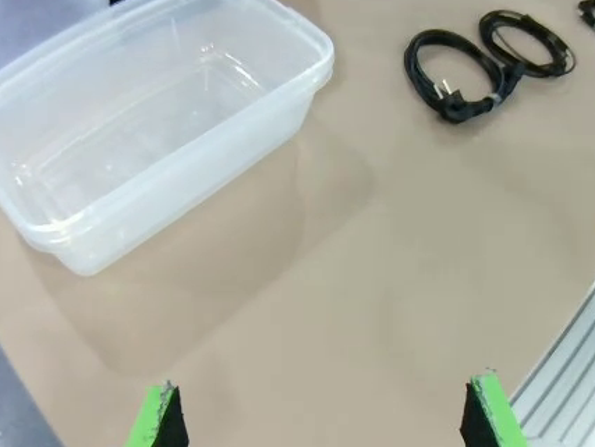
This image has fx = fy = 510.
Q1. Is the surface at column 349, row 252 in front of the surface at column 555, row 106, as seen from the camera? Reply YES or NO.
A1. YES

Q2. depth from camera for the surface at column 404, row 27
Report lengths in cm. Round it.
A2. approx. 68 cm

Q3. Looking at this photo, what's the depth of the surface at column 296, row 269? Report lengths in cm. Round it.
A3. approx. 47 cm

